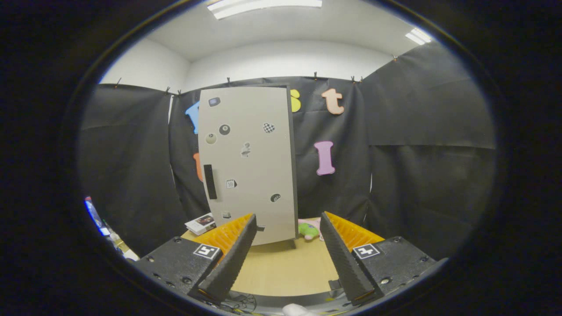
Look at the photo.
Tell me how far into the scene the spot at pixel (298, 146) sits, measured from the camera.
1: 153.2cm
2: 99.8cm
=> 2
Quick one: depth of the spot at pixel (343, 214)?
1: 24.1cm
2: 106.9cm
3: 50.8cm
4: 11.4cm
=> 2
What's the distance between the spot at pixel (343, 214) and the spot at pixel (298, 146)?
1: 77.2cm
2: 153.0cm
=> 1
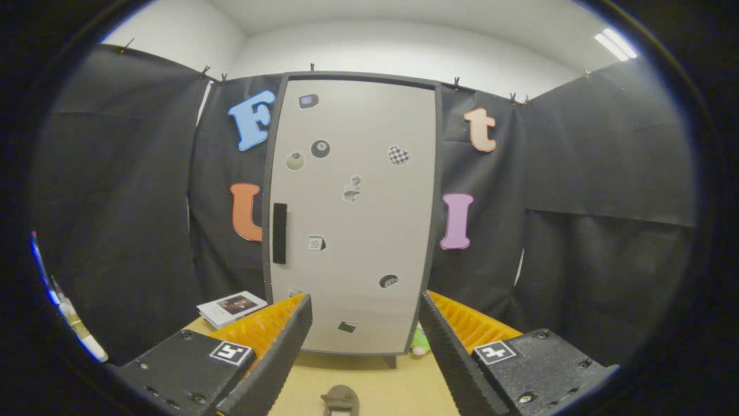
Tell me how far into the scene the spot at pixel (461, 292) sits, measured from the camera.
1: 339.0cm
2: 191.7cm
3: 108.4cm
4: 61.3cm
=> 3
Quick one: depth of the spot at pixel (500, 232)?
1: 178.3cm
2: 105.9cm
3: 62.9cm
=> 2
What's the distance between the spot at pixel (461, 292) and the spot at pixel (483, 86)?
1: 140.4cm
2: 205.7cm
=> 1
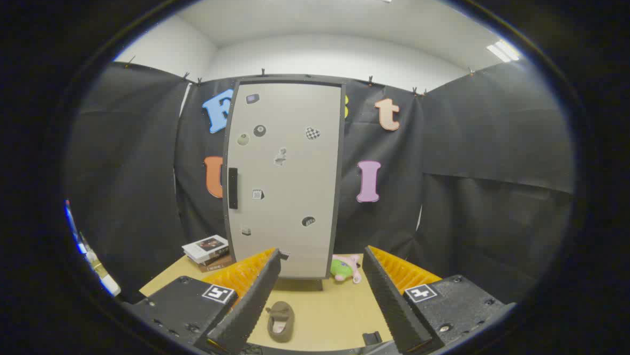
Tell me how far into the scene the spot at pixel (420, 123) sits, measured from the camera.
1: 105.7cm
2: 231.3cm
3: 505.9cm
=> 1
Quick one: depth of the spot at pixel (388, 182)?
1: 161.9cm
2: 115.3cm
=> 2
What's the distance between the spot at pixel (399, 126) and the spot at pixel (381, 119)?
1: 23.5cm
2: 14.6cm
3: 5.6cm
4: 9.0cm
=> 2
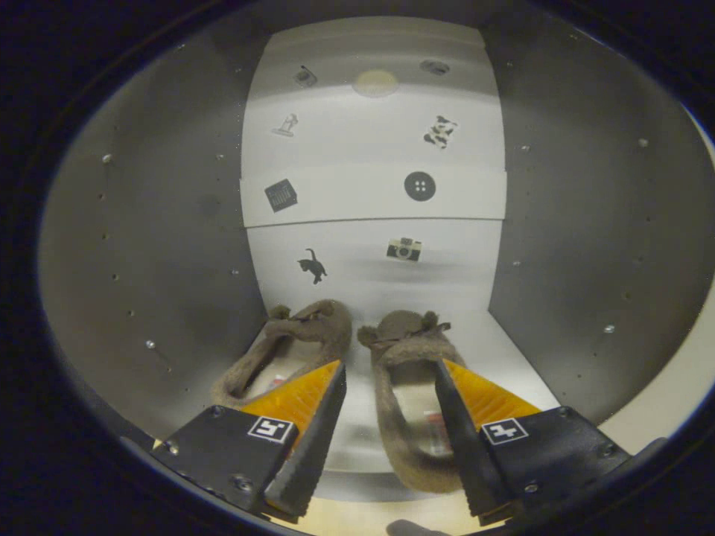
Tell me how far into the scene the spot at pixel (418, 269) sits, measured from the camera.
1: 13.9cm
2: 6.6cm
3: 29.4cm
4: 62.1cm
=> 3
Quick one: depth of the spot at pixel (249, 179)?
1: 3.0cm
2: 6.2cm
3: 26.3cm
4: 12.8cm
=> 3
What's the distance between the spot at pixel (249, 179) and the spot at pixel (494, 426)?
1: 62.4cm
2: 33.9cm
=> 2
